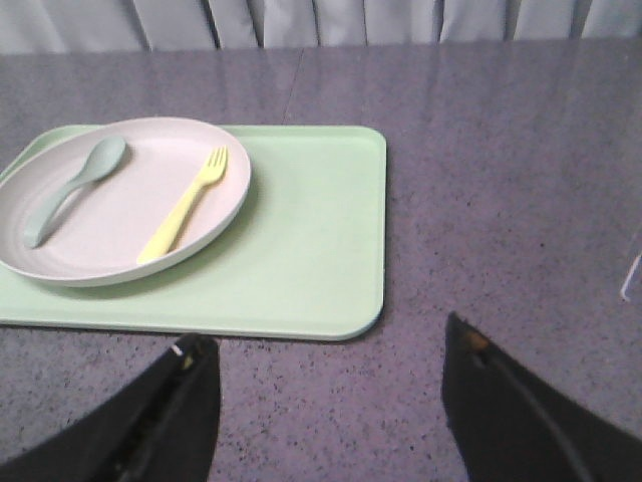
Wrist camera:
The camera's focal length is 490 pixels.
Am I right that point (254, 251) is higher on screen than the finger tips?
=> yes
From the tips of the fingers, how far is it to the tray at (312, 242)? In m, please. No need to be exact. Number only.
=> 0.29
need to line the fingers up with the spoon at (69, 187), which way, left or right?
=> left
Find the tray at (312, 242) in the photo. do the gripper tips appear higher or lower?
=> lower
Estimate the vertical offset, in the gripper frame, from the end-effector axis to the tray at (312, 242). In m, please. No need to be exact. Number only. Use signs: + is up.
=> -0.08
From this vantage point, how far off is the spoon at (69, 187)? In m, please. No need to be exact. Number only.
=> 0.46
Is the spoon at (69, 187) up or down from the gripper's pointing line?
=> down
